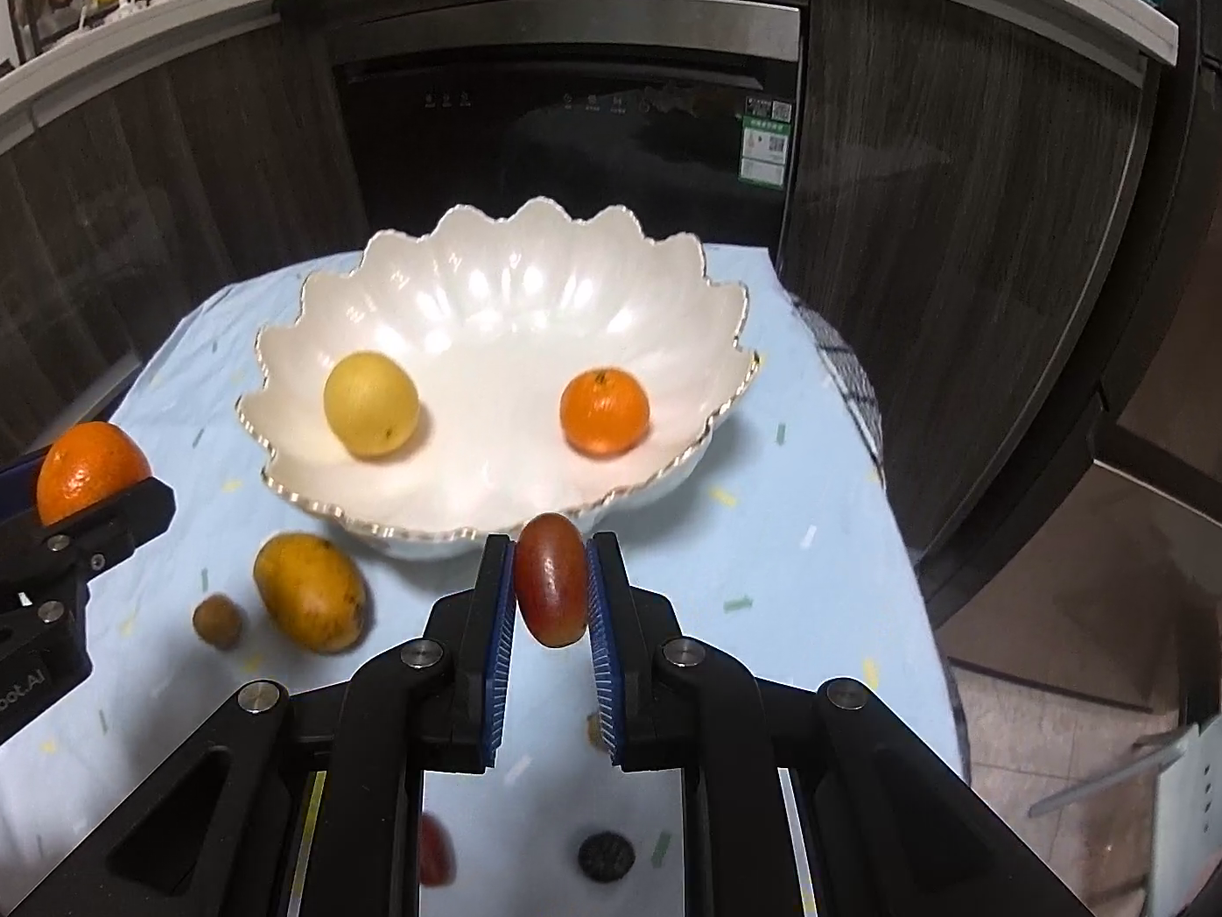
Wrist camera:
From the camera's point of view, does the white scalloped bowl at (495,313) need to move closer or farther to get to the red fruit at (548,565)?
closer
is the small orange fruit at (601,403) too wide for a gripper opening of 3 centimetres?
Yes
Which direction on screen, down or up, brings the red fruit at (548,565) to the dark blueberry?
down
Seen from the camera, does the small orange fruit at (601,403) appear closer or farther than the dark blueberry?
farther
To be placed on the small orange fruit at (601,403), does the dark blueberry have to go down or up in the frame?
up
